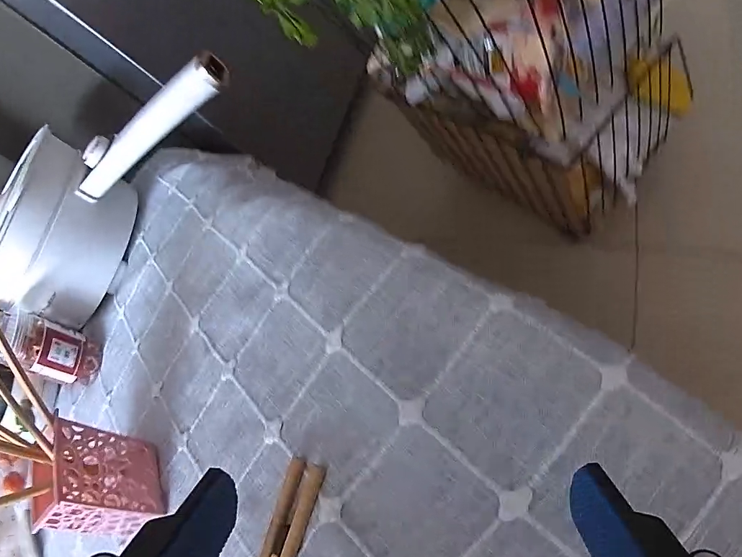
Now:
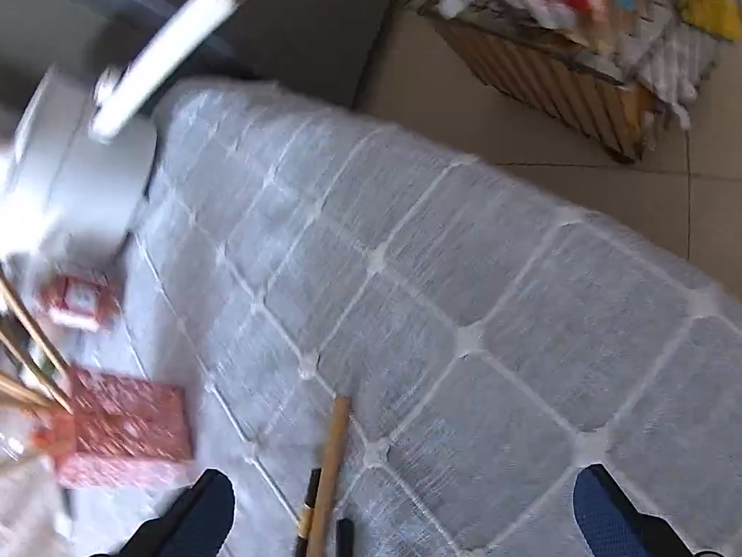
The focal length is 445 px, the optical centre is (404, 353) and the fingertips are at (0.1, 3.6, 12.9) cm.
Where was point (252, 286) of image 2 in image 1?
[223, 356]
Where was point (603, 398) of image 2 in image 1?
[525, 461]
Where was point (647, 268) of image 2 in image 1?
[566, 347]
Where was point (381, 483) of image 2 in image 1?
[335, 536]
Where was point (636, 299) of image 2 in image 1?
[556, 374]
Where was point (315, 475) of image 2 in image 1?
[277, 529]
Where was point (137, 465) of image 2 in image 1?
[113, 514]
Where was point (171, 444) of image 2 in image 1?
[145, 497]
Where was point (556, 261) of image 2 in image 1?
[488, 342]
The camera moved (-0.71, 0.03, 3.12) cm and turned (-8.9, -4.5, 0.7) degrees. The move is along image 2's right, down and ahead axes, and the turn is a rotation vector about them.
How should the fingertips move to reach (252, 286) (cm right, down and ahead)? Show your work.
In image 1: (223, 356)
Lens distortion: small
With the camera's turn undone = (223, 356) rotated by (8.9, 4.5, -0.7) degrees = (261, 289)
Parallax in x = 261 − 252 = 9 px, too small to triangulate
Depth ≈ 29.0 cm
Right of the camera ≈ -10.4 cm
Down from the camera ≈ -4.6 cm
From the fingertips = (right, down, depth) − fingertips = (-10.4, -4.6, 29.0) − (0.1, 3.6, 12.9) = (-10.5, -8.2, 16.1) cm
Between the fingers? no
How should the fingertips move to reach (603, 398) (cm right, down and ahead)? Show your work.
In image 1: (525, 461)
Lens distortion: too large to triangulate
Depth ≈ 15.8 cm
Right of the camera ≈ 7.6 cm
Down from the camera ≈ 1.7 cm
From the fingertips = (right, down, depth) − fingertips = (7.6, 1.7, 15.8) − (0.1, 3.6, 12.9) = (7.5, -1.9, 2.9) cm
Between the fingers? no
